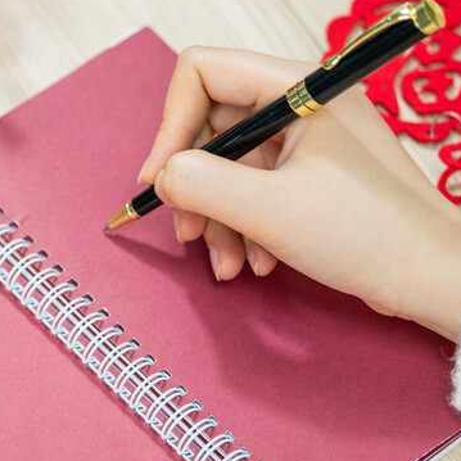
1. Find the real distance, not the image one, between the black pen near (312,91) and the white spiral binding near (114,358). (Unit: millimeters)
115
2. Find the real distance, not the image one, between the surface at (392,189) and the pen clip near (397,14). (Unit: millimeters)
86
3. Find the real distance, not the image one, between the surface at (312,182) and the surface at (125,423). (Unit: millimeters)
106
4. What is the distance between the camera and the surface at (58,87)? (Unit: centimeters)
63.3
